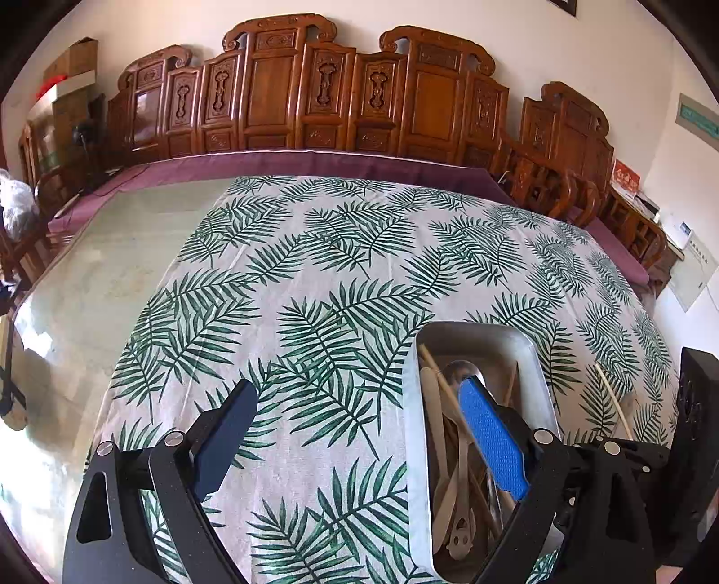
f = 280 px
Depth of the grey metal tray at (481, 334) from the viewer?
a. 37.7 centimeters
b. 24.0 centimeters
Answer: b
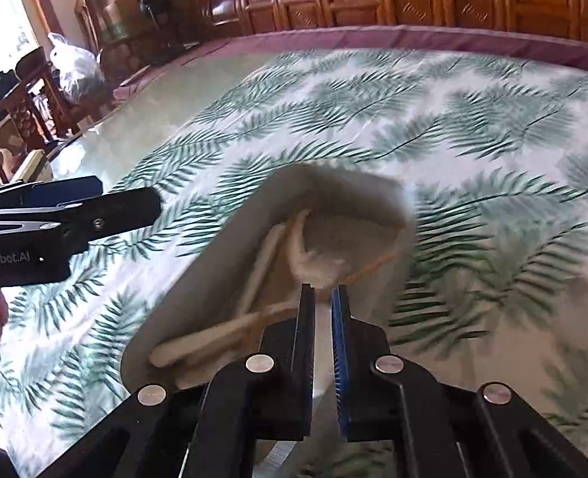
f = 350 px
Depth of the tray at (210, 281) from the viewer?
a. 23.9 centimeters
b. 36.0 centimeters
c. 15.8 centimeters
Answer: a
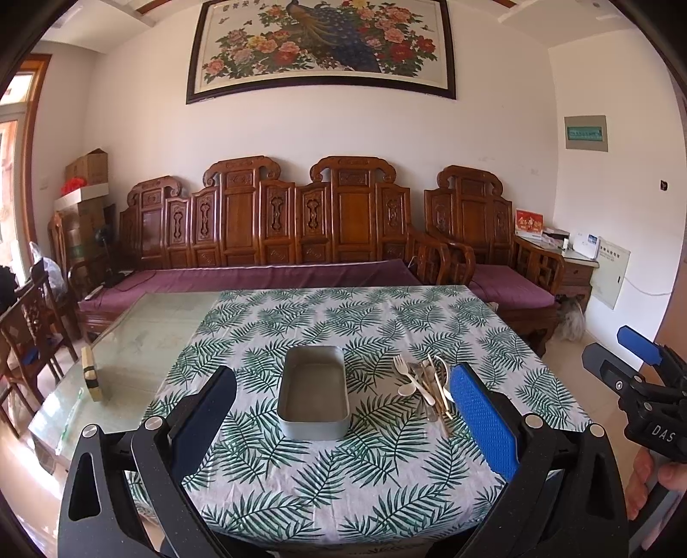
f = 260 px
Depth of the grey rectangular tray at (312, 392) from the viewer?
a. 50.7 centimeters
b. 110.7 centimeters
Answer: a
